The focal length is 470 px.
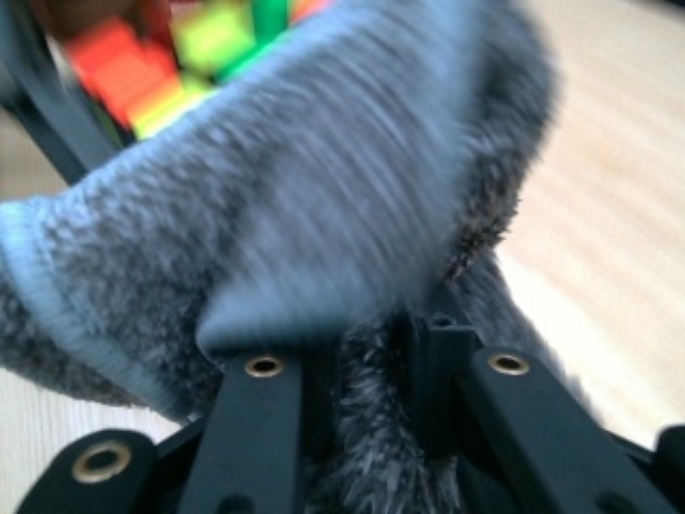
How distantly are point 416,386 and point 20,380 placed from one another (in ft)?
0.58

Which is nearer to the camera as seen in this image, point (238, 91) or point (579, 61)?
point (238, 91)

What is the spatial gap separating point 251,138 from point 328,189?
16 mm

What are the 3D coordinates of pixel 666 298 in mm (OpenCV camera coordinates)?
(151, 19, 223)

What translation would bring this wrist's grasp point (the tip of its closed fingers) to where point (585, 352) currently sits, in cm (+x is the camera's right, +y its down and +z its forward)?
(10.0, 3.4, 8.9)

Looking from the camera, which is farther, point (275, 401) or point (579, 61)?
point (579, 61)

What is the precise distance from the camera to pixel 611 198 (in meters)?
0.27

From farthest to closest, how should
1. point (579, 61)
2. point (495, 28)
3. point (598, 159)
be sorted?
point (579, 61), point (598, 159), point (495, 28)

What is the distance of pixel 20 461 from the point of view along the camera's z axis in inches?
6.28

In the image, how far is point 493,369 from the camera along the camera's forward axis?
7.0cm

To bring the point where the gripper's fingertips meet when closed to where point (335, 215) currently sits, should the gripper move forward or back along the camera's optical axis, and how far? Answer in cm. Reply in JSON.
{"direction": "back", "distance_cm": 3.7}

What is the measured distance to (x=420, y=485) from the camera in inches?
3.08

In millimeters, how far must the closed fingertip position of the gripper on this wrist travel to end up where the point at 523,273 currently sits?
144

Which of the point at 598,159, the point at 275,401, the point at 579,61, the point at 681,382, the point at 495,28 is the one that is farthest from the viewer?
the point at 579,61

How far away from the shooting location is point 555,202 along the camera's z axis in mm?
266

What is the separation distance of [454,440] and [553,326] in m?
0.15

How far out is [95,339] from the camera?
7.6cm

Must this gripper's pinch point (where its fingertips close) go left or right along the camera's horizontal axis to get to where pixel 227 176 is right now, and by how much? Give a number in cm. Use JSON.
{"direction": "left", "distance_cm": 2.2}

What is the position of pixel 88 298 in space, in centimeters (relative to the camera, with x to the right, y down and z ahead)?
(-4.2, 0.7, 7.4)

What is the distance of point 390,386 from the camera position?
8.3 centimetres

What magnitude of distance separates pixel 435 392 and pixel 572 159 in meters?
0.26

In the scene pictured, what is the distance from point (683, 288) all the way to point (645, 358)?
0.171 feet

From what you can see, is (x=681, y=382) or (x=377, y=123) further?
(x=681, y=382)

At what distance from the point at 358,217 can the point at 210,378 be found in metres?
0.04

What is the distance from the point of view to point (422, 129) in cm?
7.7

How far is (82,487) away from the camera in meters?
0.05

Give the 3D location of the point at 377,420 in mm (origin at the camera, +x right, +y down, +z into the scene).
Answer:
(6, 28, 80)
